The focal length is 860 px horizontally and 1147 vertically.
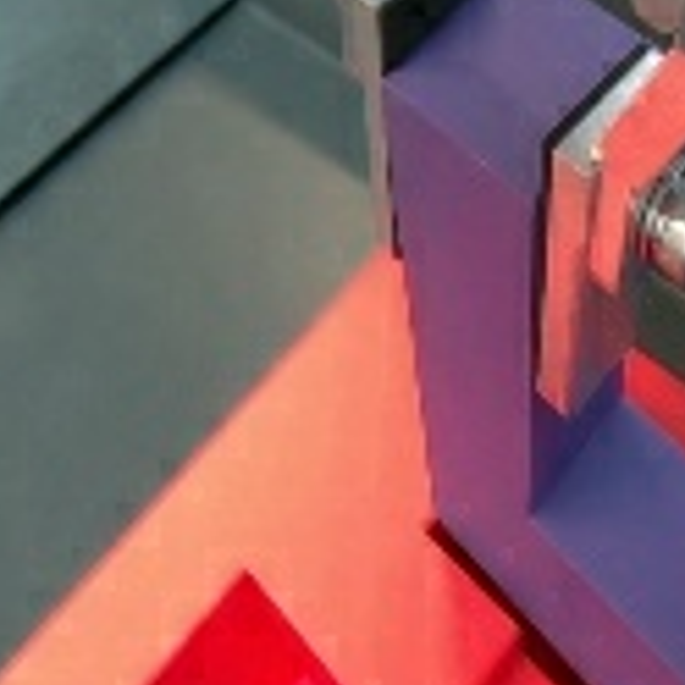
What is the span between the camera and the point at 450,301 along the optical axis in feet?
0.494

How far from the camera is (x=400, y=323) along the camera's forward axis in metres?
0.243

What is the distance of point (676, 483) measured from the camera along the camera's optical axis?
0.167 m

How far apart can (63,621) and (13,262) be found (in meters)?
0.203

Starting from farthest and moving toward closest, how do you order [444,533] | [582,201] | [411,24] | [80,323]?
[80,323]
[444,533]
[411,24]
[582,201]

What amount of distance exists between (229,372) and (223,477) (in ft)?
0.317

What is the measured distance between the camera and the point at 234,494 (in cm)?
22.9

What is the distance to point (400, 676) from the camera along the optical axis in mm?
189

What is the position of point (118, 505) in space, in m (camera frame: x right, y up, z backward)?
(-0.077, -0.043, -0.310)

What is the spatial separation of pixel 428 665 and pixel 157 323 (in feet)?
0.644

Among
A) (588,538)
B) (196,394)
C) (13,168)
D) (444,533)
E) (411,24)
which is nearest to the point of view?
(411,24)

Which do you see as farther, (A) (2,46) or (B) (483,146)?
(A) (2,46)

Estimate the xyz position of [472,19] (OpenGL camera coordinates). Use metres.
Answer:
(0.021, 0.038, -0.137)

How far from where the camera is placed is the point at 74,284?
0.378m

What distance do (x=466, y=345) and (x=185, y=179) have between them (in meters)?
0.261

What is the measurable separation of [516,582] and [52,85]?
12.61 inches

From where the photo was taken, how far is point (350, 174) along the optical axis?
1.200 feet

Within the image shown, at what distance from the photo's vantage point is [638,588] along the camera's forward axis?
0.523 ft

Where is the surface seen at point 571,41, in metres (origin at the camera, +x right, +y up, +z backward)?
(0.035, 0.034, -0.131)

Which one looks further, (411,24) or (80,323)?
(80,323)

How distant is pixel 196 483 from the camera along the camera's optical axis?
0.234 metres

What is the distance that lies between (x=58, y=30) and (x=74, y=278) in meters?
0.104

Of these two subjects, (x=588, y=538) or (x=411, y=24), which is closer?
(x=411, y=24)
